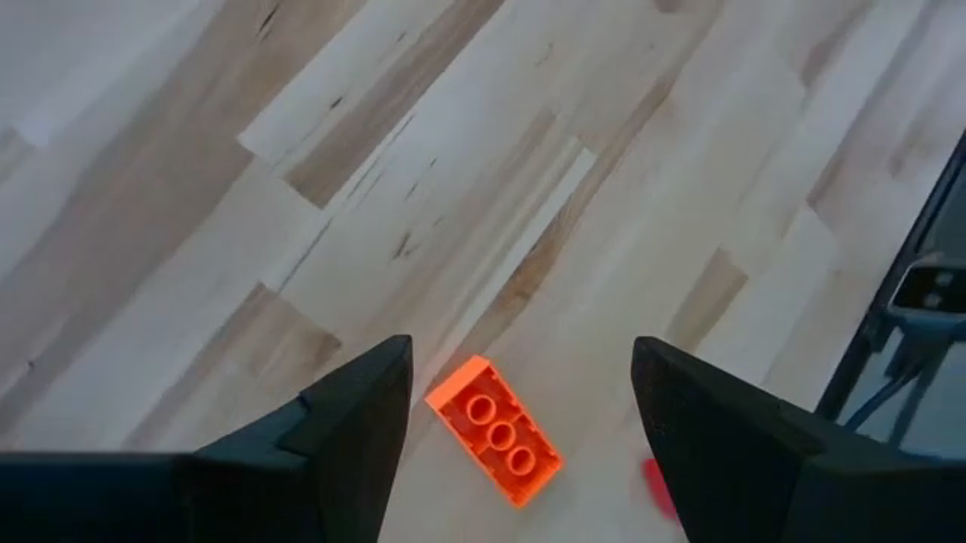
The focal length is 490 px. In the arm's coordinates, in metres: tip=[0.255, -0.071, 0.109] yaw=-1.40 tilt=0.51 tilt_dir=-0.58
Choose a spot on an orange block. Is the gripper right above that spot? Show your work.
Orange block: pixel (474, 401)
Spot straight below the gripper: (413, 321)
Offset right in the image ≈ 0.024 m
Offset up in the image ≈ -0.036 m
Image right, in the arm's axes = (cos(yaw), sin(yaw)) = (cos(-1.40), sin(-1.40)) = (0.170, -0.985)
Image up, in the arm's axes = (-sin(yaw), cos(yaw)) = (0.985, 0.170)
Move = offset right · image right + offset up · image up = 0.024 · (0.170, -0.985) + (-0.036) · (0.985, 0.170) = (-0.031, -0.030) m
Target = tip + move = (0.255, -0.071) + (-0.031, -0.030) = (0.224, -0.101) m
Distance to move = √((-0.031)² + (-0.030)²) = 0.043 m
Lined up (within 0.02 m)? 0.043 ≥ 0.02, so no
